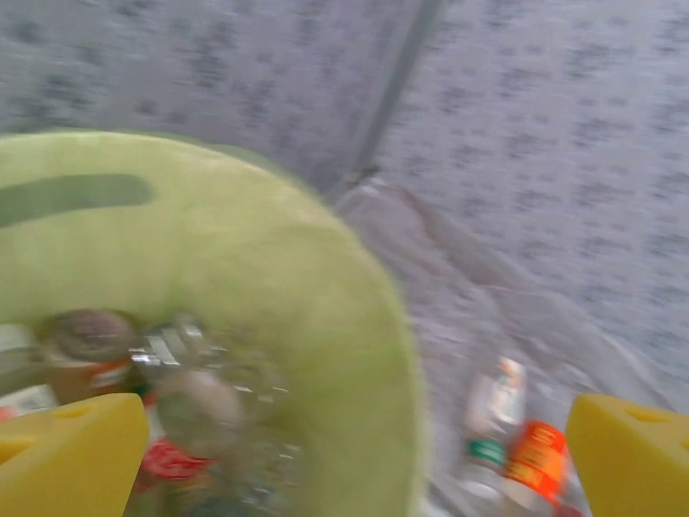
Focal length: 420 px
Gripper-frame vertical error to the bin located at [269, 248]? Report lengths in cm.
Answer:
down 3.4 cm
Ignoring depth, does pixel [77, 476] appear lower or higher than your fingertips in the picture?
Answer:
lower
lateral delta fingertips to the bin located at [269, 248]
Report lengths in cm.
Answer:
left 5.2 cm
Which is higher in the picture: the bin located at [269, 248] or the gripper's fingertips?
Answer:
the bin located at [269, 248]
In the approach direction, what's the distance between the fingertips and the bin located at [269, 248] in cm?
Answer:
approximately 16.7 cm
